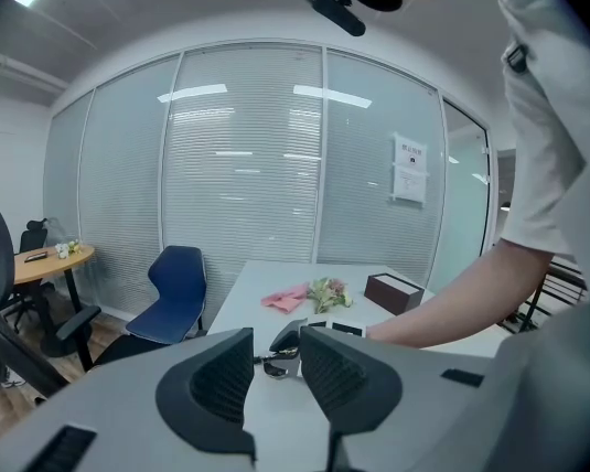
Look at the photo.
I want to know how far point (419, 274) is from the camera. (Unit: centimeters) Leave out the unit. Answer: 121.8
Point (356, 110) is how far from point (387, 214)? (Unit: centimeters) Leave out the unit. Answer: 74.7
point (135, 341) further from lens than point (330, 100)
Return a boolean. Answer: false
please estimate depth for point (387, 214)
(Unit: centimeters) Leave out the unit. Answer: 111.0
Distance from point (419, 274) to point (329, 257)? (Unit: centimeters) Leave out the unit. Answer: 84.1
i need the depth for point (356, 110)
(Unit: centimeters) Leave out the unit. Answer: 99.0
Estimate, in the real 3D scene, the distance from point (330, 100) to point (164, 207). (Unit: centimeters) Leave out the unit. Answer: 133.1
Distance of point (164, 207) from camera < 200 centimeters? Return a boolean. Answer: true
